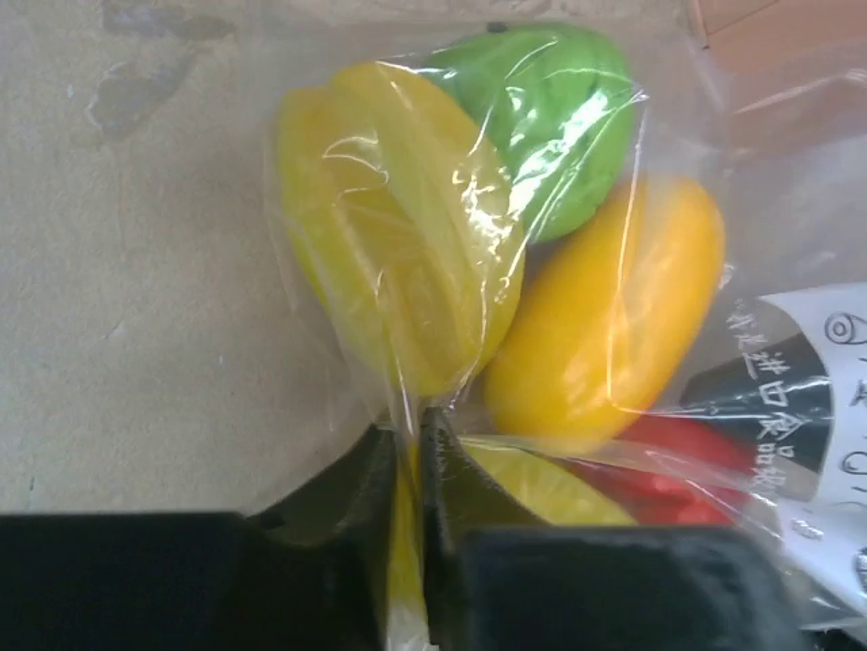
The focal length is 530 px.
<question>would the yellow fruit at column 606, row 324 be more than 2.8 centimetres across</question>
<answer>Yes.</answer>
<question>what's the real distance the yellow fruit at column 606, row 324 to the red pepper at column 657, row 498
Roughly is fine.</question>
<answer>6 centimetres.</answer>
